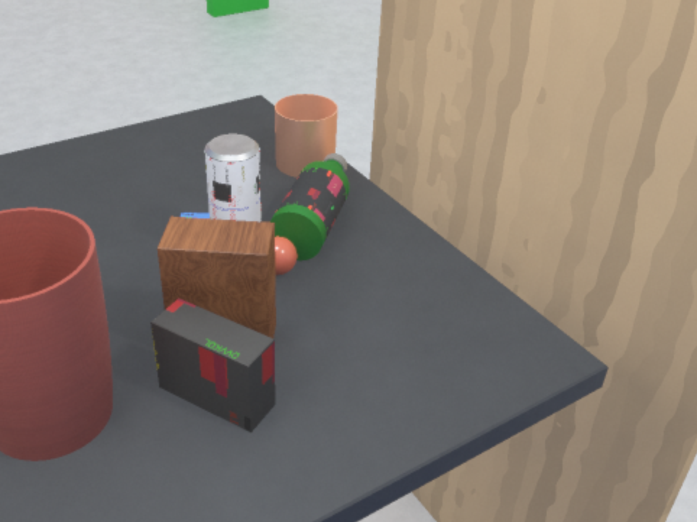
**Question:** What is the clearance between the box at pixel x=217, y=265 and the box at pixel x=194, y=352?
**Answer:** ~1 cm

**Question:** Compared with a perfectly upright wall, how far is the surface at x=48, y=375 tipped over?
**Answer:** ~2°

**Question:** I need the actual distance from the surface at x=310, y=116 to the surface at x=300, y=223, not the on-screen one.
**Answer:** ~25 cm

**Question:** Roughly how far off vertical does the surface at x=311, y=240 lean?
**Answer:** ~0°

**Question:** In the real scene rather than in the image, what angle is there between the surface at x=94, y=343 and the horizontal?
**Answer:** ~88°

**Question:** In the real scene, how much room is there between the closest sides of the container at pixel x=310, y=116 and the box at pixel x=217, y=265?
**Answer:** ~28 cm

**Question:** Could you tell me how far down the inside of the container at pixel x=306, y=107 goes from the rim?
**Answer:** ~8 cm

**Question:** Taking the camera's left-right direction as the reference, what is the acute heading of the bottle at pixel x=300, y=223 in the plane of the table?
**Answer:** ~75°

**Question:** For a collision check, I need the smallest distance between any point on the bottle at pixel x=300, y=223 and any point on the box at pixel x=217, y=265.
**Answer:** ~10 cm

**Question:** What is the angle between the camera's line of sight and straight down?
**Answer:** ~53°

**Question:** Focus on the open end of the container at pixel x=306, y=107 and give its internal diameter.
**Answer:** ~8 cm

